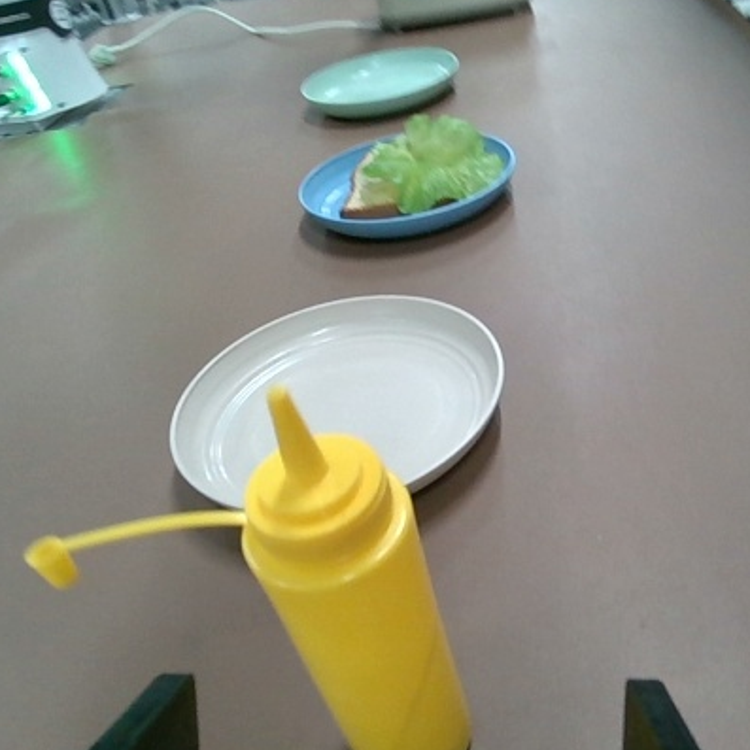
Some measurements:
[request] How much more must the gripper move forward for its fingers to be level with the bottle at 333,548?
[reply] 1.9 cm along the approach axis.
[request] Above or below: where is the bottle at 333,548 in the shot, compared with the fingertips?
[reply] The bottle at 333,548 appears above the fingertips in the shot.
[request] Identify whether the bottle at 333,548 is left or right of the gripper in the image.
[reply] Easy: left.
